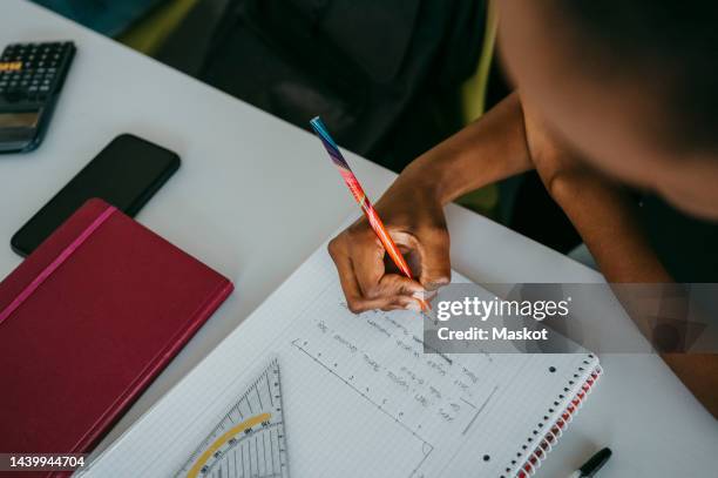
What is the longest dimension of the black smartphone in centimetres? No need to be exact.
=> My estimate is 14 centimetres.
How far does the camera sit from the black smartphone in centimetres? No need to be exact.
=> Around 70 centimetres.
